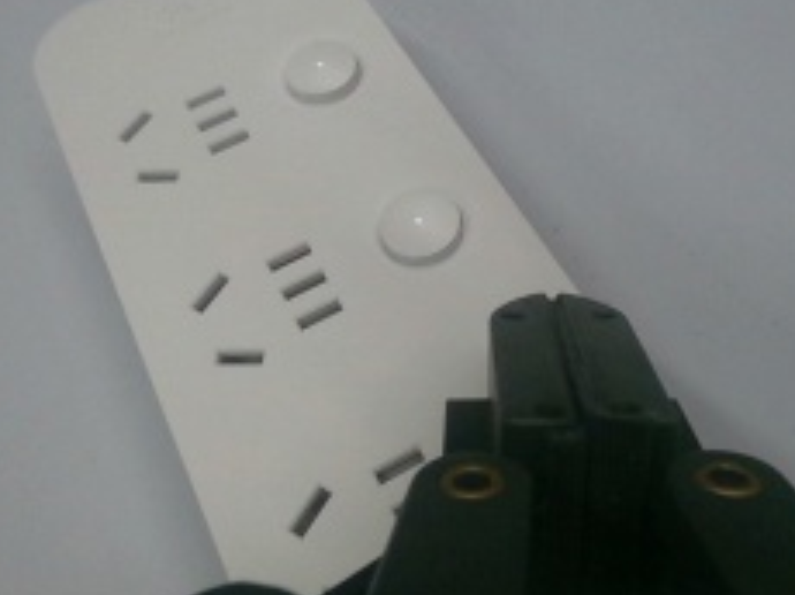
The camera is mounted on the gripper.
Operator: Need depth of the round switch button at (x=326, y=70) from the camera. Give it in cm. Roughly is fine. Leave out the unit.
Robot: 14
